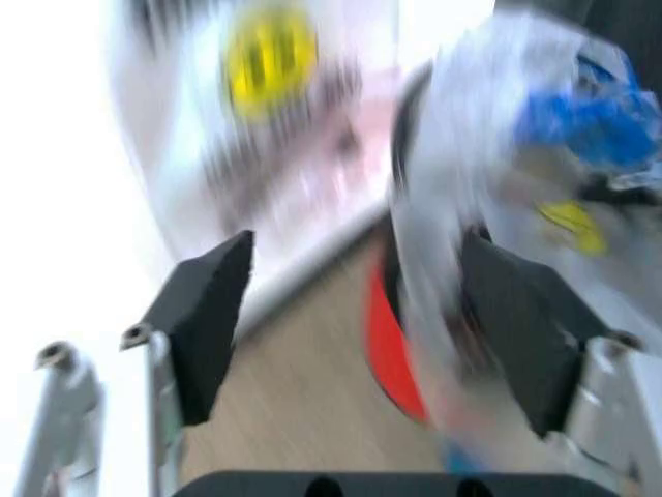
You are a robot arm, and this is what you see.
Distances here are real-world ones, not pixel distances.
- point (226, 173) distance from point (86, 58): 15.3 cm.
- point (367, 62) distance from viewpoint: 40.1 cm.
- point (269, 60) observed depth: 35.6 cm.
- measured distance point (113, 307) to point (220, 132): 21.1 cm.
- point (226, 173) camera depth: 37.2 cm.
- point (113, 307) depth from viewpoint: 40.2 cm.
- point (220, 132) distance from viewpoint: 35.3 cm.
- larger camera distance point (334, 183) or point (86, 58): Point (334, 183).
